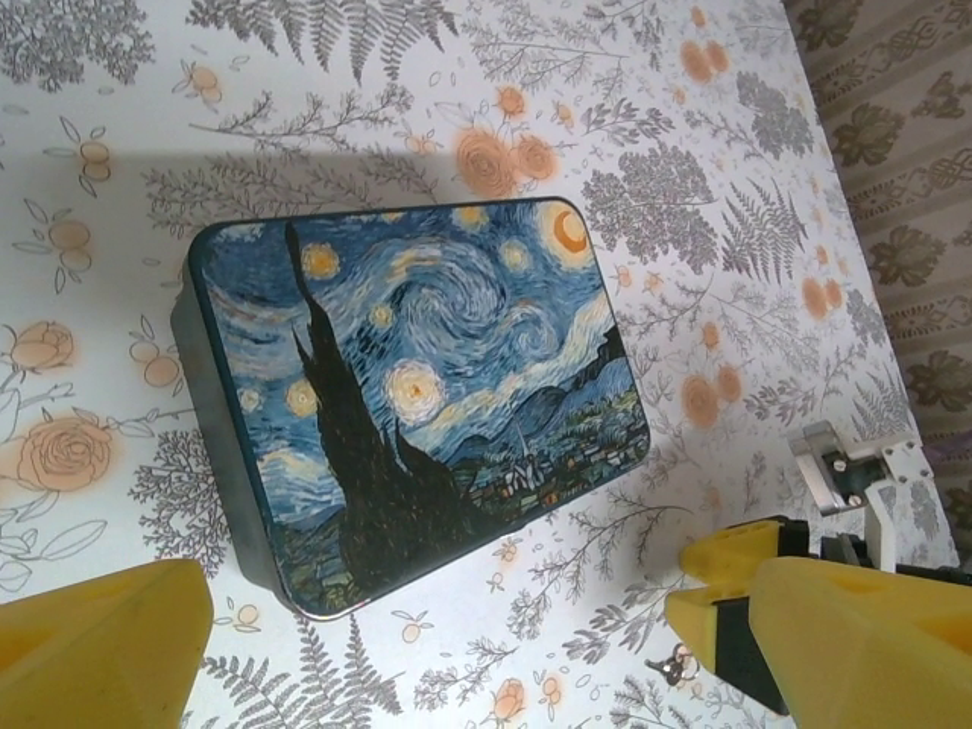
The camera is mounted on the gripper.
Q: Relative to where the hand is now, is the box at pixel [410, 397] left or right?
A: Left.
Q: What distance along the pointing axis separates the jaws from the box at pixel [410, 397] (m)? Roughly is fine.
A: Approximately 0.11 m.
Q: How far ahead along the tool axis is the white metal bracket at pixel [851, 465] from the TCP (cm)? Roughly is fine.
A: Approximately 17 cm.
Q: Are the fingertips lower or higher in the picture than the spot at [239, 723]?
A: Higher.
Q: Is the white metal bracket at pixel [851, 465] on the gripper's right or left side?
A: Right.
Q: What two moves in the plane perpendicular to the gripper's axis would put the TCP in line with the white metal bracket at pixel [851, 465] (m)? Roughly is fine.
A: Right 0.17 m, down 0.10 m.
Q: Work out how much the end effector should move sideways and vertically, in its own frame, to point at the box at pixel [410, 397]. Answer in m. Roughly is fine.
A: Left 0.03 m, down 0.03 m.
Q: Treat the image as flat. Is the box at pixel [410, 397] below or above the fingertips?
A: Above.
